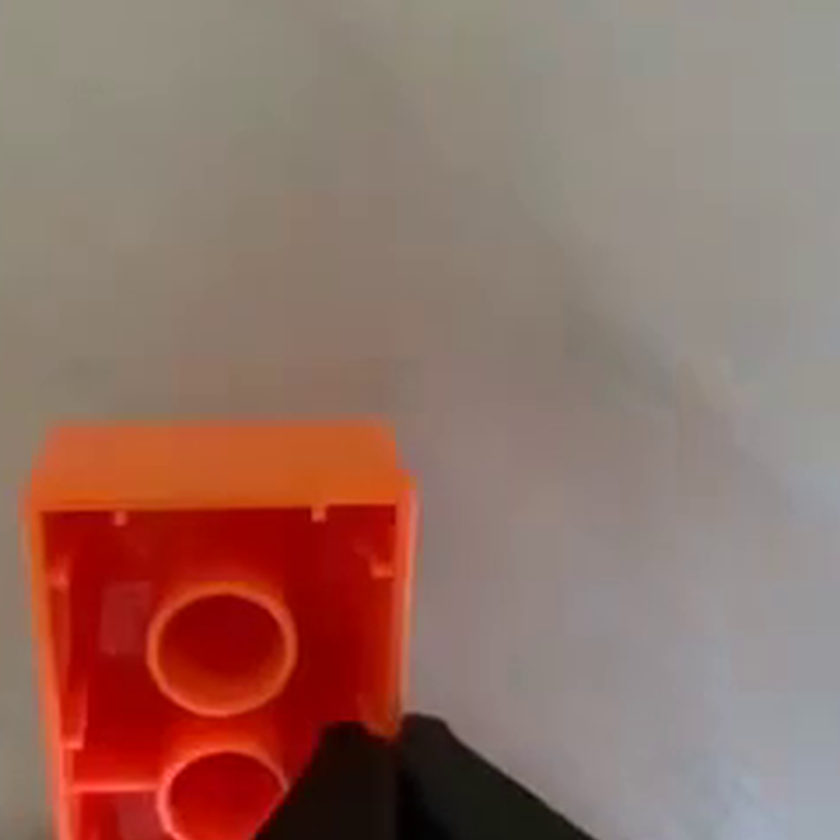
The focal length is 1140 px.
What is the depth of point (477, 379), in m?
0.12
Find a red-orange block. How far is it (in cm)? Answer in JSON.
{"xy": [218, 530], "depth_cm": 10.0}
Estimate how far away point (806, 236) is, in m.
0.11
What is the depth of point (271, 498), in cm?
9.3
